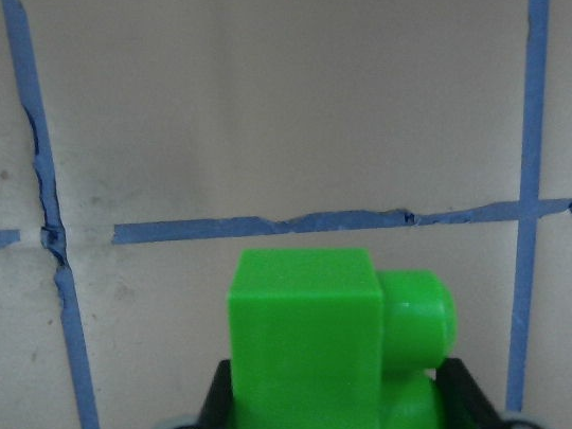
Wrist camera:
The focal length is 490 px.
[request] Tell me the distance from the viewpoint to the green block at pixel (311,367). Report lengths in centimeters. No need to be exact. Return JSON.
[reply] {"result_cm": 13}
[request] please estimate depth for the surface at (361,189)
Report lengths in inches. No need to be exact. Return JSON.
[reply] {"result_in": 10}
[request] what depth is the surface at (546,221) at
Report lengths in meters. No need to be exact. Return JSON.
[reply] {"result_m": 0.25}
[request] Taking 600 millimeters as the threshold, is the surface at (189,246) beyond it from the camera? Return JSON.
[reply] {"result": false}
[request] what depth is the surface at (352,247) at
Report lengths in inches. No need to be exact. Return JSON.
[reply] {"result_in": 10}
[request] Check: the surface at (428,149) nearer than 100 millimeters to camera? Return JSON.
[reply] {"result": false}
